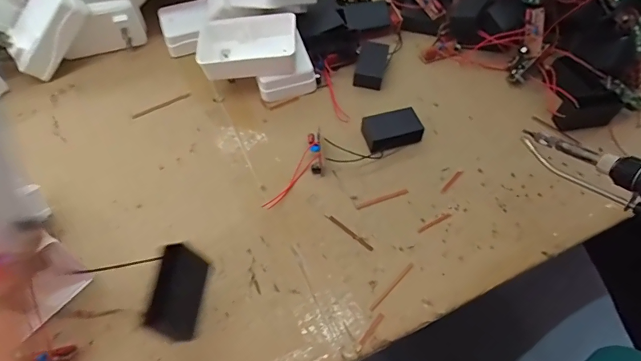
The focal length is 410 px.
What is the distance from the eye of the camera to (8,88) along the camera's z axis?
0.41m

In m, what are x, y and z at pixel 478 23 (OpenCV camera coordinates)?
(0.157, -0.156, 0.412)

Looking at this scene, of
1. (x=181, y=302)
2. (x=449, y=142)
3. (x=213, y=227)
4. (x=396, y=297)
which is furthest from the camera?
(x=449, y=142)

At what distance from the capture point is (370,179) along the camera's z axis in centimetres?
35.0

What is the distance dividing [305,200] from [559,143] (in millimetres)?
190

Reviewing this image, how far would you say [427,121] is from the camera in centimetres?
39.5

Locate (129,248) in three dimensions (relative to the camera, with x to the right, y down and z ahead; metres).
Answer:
(-0.147, 0.052, 0.318)

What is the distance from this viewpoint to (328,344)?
282 millimetres

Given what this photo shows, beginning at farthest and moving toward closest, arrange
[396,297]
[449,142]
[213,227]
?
1. [449,142]
2. [213,227]
3. [396,297]

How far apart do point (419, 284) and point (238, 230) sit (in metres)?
0.14

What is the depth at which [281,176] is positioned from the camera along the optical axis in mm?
355

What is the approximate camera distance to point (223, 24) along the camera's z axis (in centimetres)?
40.0

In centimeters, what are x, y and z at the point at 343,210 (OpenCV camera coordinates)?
(1.8, 2.4, 33.8)

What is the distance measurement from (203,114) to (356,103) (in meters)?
0.15

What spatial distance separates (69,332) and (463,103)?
1.238 feet

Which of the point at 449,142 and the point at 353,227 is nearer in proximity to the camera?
the point at 353,227

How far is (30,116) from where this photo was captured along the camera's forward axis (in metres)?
0.39

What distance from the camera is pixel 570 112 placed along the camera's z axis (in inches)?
15.35

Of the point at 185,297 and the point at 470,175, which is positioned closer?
the point at 185,297

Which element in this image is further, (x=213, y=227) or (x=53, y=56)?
(x=53, y=56)

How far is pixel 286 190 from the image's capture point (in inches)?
13.74

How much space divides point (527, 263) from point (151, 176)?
12.35 inches

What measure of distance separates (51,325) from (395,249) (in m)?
0.25
